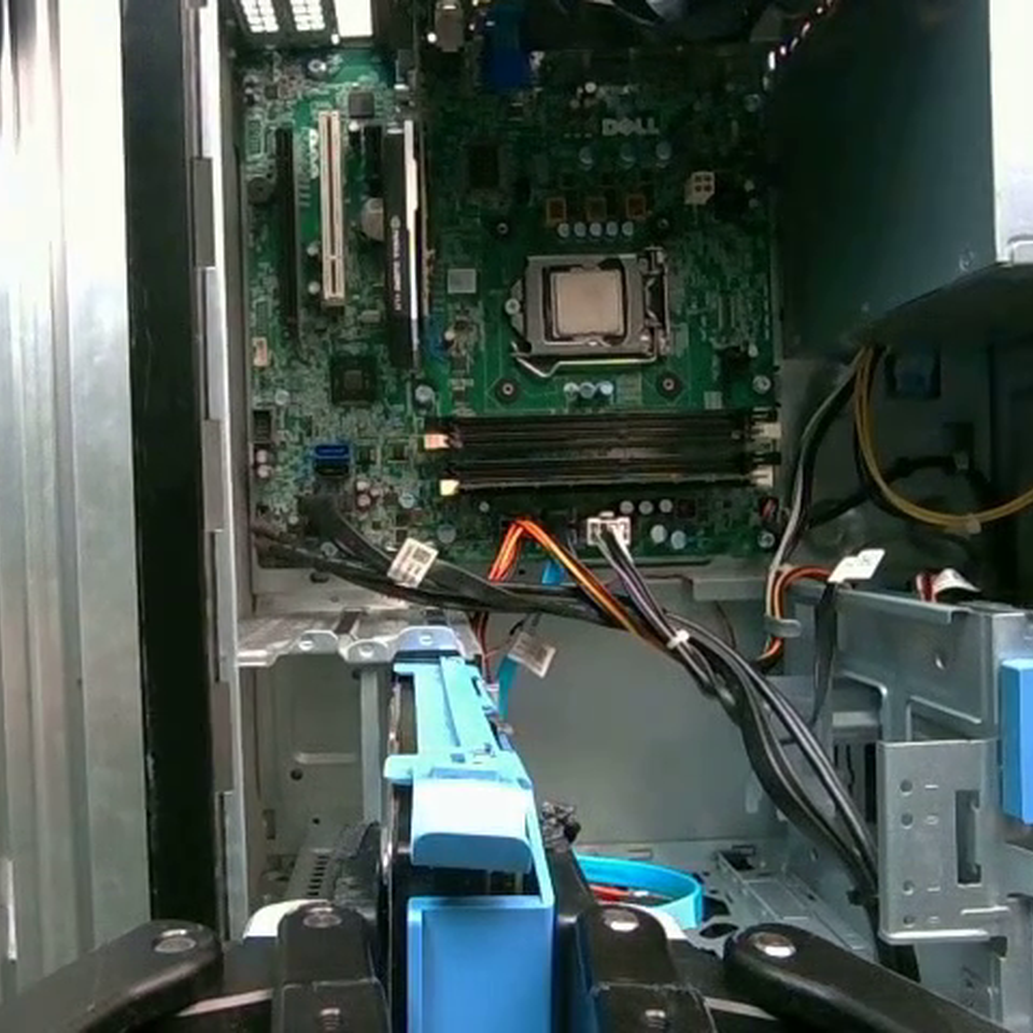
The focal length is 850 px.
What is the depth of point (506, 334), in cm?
39.6
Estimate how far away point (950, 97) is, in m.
0.273
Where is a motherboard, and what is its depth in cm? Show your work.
Pixel: (513, 278)
Edge pixels: (250, 313), (771, 298)
Apparent span = √((771 − 250)² + (313 − 298)²) = 521 px
Physical span ≈ 24.3 cm
Distance = focal length × physical span ÷ apparent span = 850 × 24.3 ÷ 521 = 39.6 cm
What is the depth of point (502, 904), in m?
0.119
